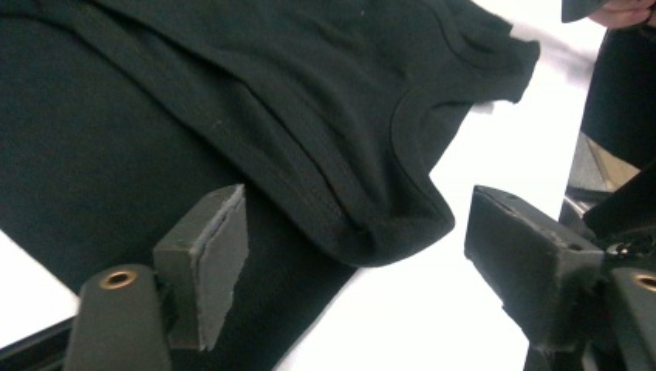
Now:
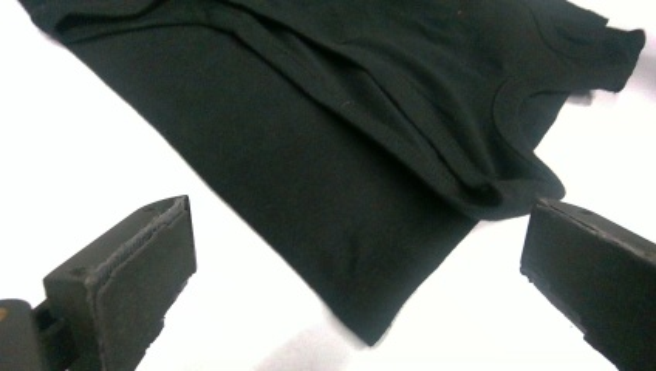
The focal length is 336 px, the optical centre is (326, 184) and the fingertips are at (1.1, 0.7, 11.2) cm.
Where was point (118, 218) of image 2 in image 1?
out of view
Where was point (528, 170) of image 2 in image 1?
[418, 202]
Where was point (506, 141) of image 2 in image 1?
[401, 164]
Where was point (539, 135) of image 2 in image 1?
[438, 152]
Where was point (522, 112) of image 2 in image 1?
[422, 127]
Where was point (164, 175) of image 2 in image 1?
out of view
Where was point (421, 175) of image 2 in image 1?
[294, 216]
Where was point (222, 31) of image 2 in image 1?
[56, 26]
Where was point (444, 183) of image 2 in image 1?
[321, 223]
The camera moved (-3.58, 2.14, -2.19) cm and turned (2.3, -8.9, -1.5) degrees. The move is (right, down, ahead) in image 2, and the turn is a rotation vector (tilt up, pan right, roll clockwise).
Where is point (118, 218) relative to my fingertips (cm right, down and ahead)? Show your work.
In image 1: out of view, so can't triangulate
Estimated depth ≈ 13.1 cm
Right of the camera = (x − centre x) × depth / focal length = (118 − 326) × 13.1 / 336 = -8.1 cm
Down from the camera = (y − centre y) × depth / focal length = (218 − 184) × 13.1 / 336 = 1.3 cm
From the fingertips = (right, down, depth) − fingertips = (-8.1, 1.3, 13.1) − (1.1, 0.7, 11.2) = (-9.2, 0.6, 1.9) cm
Would the fingertips close on that exact spot? no
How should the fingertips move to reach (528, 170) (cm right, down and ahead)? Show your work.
In image 1: (418, 202)
Lens distortion: small
Corrected for the turn = (418, 202) rotated by (-2.3, 8.9, 1.5) degrees = (477, 220)
Shift in x = 477 − 528 = -51 px
Pixels from centre = 477 − 326 = 151 px
Depth = (focal length × move right − pixels from centre × move ahead) / shift = (336 × (-3.58) − 151 × (-2.19)) / (-51) = (-1202.88 − (-330.69)) / (-51) = -872.19 / (-51) = 17.1 cm
Right of the camera = (x − centre x) × depth / focal length = (528 − 326) × 17.1 / 336 = 10.3 cm
Down from the camera = (y − centre y) × depth / focal length = (170 − 184) × 17.1 / 336 = -0.7 cm
From the fingertips = (right, down, depth) − fingertips = (10.3, -0.7, 17.1) − (1.1, 0.7, 11.2) = (9.2, -1.4, 5.9) cm
Would the fingertips close on that exact spot? no
